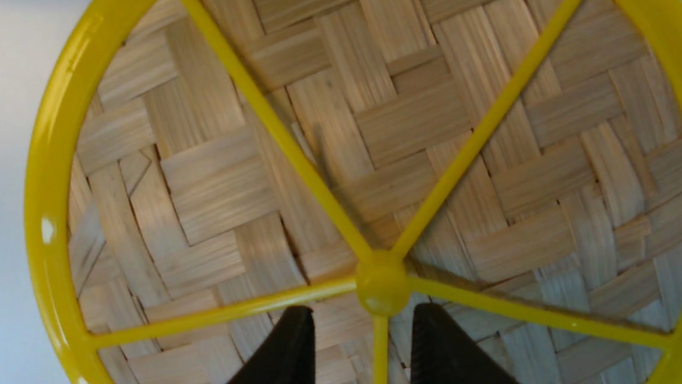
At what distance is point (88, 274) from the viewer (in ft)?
0.548

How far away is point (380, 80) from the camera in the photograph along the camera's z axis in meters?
0.145

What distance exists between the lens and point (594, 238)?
15.2 cm

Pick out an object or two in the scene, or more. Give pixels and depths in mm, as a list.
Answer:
- spoke (380,361): 154 mm
- lid (220,191): 153 mm

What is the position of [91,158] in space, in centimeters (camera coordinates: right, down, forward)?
(-7.4, -1.0, 16.1)

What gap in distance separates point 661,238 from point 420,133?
78 mm

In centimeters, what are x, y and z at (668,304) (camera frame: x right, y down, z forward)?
(9.9, 3.4, 16.1)

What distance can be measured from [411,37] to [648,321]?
0.110 m

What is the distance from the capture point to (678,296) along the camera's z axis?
0.160 m

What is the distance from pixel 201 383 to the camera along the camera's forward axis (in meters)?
0.166

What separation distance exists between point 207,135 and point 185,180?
0.048ft

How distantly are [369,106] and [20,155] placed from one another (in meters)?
0.114

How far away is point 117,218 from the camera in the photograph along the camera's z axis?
0.161 meters

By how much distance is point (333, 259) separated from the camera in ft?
0.491

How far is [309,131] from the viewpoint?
14.8 centimetres
